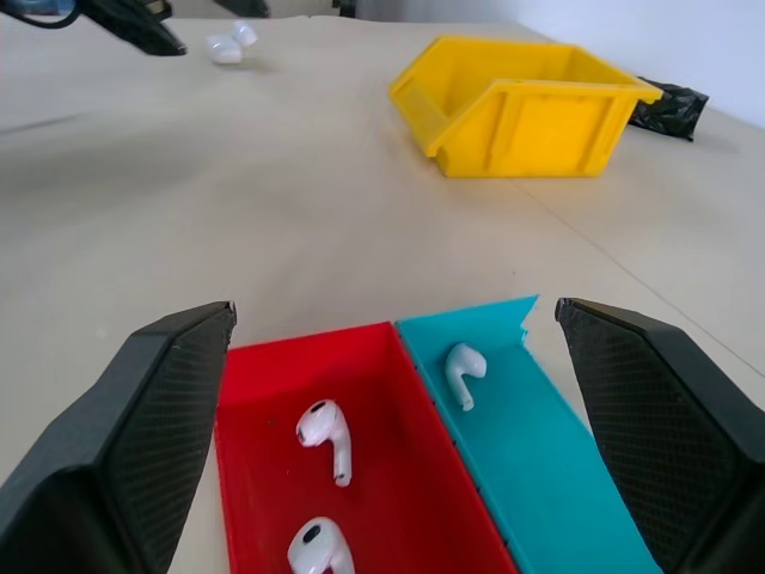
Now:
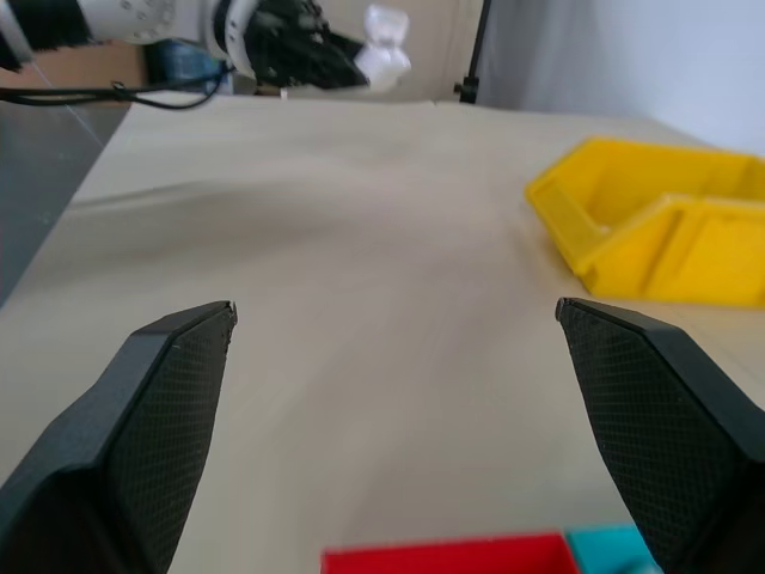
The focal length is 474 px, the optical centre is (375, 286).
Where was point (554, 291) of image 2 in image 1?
[415, 176]
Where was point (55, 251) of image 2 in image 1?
out of view
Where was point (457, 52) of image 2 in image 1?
out of view
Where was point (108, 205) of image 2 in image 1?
out of view
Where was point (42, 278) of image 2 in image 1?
out of view
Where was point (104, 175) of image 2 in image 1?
out of view
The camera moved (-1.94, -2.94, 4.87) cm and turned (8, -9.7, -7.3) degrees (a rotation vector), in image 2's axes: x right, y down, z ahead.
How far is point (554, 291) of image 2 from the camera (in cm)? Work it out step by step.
In image 1: (415, 176)
Lens distortion: small
With the camera's turn undone = (415, 176) rotated by (-8, 9.7, 7.3) degrees = (506, 253)
Disparity in x = 506 - 554 = -48 px
Pixels from centre = 506 - 375 = 131 px
Depth = (focal length * move right - pixels from centre * move ahead) / disparity = (474 * (-1.94) - 131 * 4.87) / (-48) = (-919.56 - 637.97) / (-48) = -1557.53 / (-48) = 32.4 cm
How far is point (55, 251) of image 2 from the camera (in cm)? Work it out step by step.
In image 1: out of view, so can't triangulate
Depth by eye ≈ 30.4 cm
